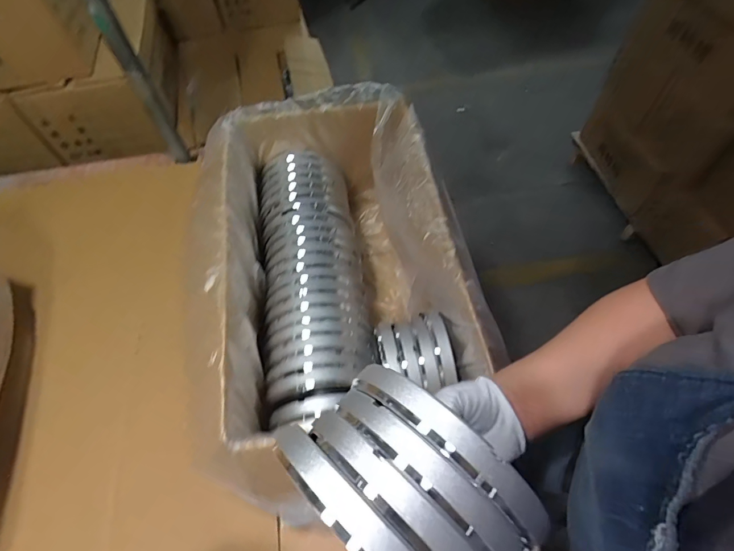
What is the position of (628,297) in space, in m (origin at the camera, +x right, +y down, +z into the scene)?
(0.229, 0.019, 0.361)

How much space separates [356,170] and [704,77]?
859mm

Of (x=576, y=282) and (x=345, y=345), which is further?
(x=576, y=282)

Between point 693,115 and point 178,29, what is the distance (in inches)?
51.62

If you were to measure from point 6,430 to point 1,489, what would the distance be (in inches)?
2.76

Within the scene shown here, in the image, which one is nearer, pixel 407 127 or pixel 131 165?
pixel 407 127

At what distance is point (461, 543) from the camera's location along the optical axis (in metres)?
0.192

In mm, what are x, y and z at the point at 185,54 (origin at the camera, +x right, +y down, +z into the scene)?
(-493, -599, 1116)

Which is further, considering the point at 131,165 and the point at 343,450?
the point at 131,165

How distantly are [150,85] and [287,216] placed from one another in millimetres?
339

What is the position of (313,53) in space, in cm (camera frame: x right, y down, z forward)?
(-14.1, -58.2, 108.1)

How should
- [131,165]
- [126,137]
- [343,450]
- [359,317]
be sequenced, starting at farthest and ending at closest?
[126,137], [131,165], [359,317], [343,450]

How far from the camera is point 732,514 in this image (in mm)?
186

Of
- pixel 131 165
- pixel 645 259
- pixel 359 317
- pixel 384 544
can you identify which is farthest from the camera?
pixel 645 259

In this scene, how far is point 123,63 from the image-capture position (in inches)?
24.72

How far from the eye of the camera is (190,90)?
102.1cm

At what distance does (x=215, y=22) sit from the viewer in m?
1.087

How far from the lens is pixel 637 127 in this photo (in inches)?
43.44

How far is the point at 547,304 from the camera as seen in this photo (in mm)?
1329

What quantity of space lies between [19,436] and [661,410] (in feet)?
2.314

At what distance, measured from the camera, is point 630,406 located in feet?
0.803

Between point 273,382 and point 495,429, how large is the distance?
10.06 inches

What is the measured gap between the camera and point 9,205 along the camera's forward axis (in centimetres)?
76.0
